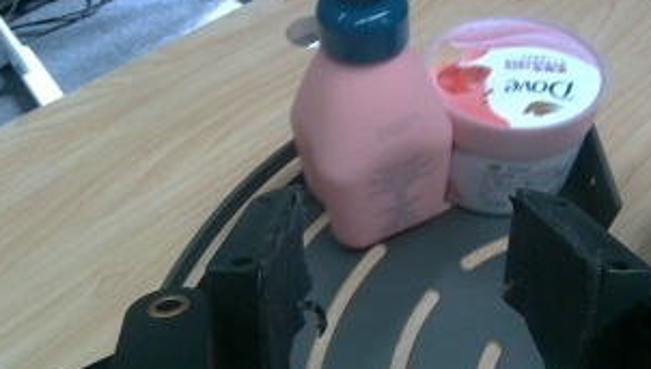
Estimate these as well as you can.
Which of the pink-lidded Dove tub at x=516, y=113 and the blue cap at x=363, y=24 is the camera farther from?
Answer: the pink-lidded Dove tub
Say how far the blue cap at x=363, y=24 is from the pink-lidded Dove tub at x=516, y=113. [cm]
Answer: 9 centimetres
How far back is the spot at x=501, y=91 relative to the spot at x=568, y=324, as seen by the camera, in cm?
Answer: 16 centimetres
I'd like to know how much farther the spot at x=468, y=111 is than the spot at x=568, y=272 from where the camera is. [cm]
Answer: 15 centimetres
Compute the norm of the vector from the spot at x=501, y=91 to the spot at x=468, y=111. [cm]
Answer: 2 centimetres
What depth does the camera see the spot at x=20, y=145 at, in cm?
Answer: 36 centimetres
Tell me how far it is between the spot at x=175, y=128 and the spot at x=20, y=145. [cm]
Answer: 12 centimetres
